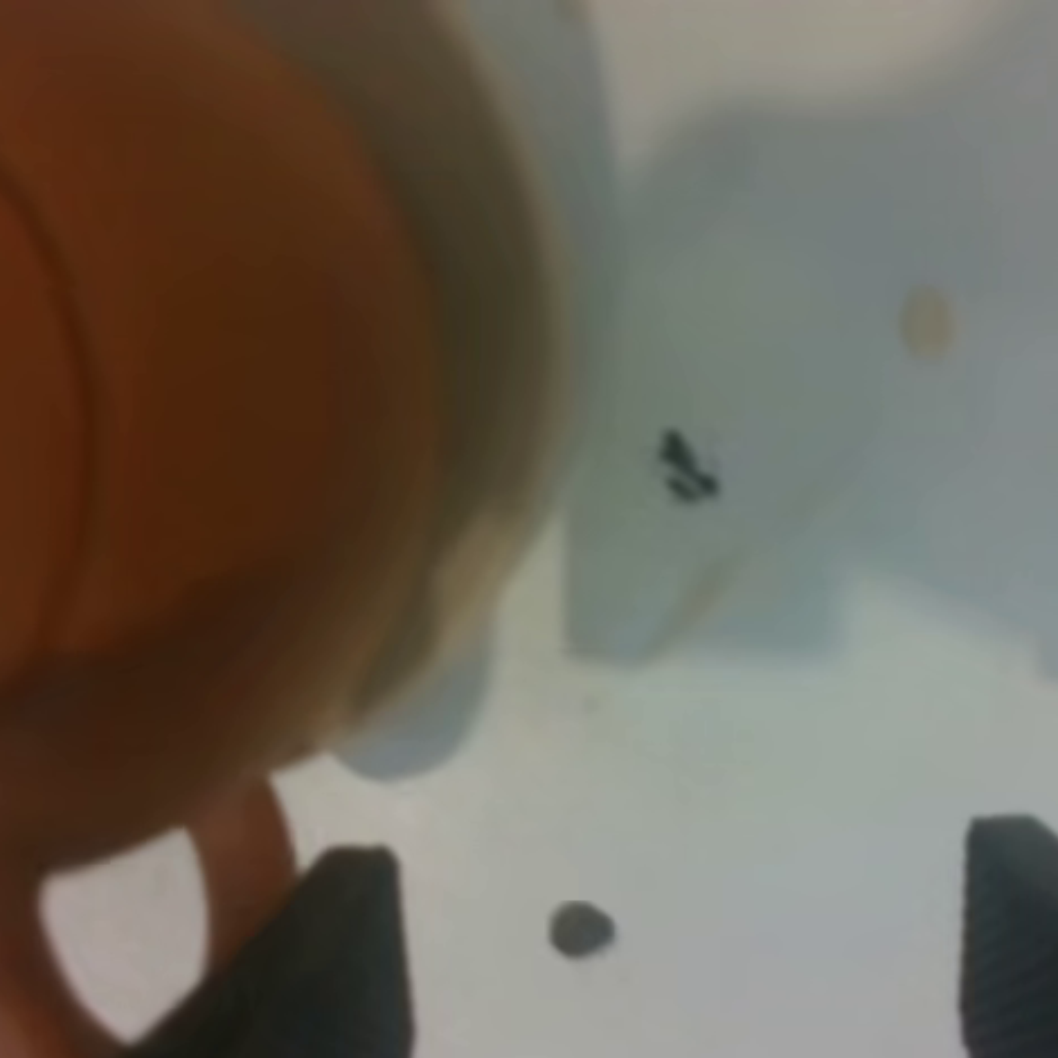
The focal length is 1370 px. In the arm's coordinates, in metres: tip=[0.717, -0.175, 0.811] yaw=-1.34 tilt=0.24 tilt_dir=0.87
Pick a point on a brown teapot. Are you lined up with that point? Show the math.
Brown teapot: at (172, 395)
Going straight down, the gripper lands at: (682, 719)
Error right in the image ≈ -0.035 m
Error up in the image ≈ 0.043 m
Image right, in the arm's axes = (cos(yaw), sin(yaw)) = (cos(-1.34), sin(-1.34)) = (0.229, -0.973)
Image up, in the arm's axes = (-sin(yaw), cos(yaw)) = (0.973, 0.229)
Move = error right × image right + error up × image up = -0.035 × (0.229, -0.973) + 0.043 × (0.973, 0.229) = (0.034, 0.044) m
Goal = tip + move = (0.717, -0.175) + (0.034, 0.044) = (0.751, -0.131) m
Distance to move = √(0.034² + 0.044²) = 0.056 m
Lined up (within 0.02 m)? 0.056 ≥ 0.02, so no
